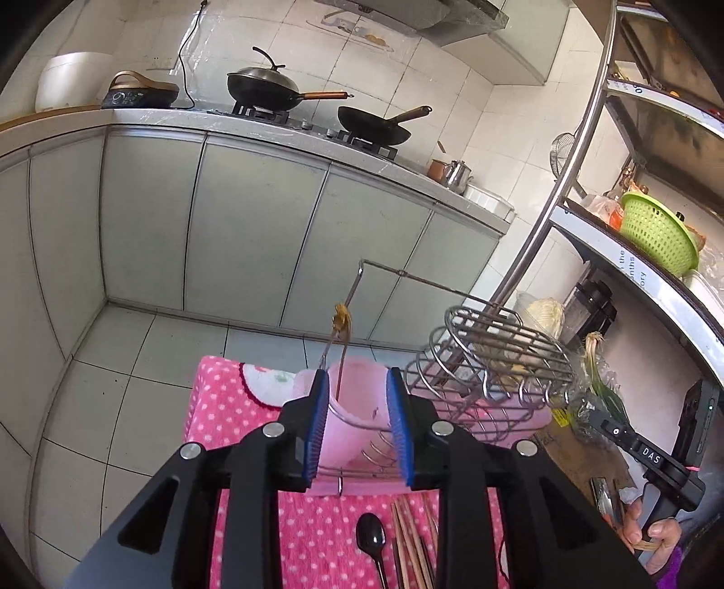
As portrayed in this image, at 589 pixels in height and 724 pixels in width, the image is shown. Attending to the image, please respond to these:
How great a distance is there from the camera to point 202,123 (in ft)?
1.859

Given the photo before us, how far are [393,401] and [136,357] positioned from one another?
1017 millimetres

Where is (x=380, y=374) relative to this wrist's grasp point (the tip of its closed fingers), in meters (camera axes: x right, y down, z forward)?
(0.018, 0.020, 0.090)

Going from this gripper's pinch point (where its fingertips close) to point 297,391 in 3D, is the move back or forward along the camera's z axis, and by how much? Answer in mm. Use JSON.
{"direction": "forward", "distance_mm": 196}

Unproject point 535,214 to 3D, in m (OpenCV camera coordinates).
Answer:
(0.702, -0.367, 0.908)

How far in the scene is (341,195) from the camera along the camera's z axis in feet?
2.706

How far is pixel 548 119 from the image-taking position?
0.800 m

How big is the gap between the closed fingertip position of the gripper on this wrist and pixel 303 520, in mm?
222

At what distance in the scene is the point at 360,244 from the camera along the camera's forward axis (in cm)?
95.1

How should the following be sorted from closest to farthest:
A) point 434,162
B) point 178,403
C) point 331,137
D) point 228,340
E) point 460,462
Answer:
1. point 460,462
2. point 178,403
3. point 331,137
4. point 228,340
5. point 434,162

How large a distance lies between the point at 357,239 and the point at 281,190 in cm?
30.7

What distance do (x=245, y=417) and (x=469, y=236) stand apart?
3.328ft

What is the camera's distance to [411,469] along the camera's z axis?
67mm

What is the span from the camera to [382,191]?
849 mm

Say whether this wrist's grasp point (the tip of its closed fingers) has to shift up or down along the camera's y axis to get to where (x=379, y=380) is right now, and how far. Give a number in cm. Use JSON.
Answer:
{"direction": "down", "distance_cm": 2.4}

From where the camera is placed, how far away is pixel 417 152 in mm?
1299

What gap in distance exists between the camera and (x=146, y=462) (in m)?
0.500

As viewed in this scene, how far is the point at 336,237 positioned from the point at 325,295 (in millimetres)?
237

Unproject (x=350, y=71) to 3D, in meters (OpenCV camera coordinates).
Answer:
(-0.042, -1.111, 0.973)

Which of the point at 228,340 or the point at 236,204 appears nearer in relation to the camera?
the point at 236,204

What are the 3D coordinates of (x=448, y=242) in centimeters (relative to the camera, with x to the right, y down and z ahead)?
(34.3, -25.0, 102.2)

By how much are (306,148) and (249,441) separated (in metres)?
0.810

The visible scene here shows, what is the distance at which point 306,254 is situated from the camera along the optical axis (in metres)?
0.924

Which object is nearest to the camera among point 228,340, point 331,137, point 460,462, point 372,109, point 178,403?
point 460,462

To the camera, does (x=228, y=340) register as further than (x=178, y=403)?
Yes

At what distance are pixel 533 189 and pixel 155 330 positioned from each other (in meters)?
1.603

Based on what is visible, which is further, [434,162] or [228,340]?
[434,162]
